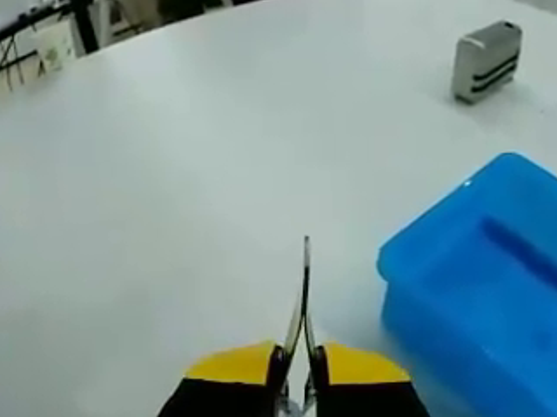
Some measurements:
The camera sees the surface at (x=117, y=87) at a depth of 42.0 cm.
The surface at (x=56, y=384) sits 16.1 cm from the camera.
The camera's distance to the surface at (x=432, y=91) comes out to 34.4 cm.
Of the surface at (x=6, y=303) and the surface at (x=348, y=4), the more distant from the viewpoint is the surface at (x=348, y=4).
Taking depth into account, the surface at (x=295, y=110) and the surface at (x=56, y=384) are 29.3 cm apart.
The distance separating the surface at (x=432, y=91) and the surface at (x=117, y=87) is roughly 37.5 cm.
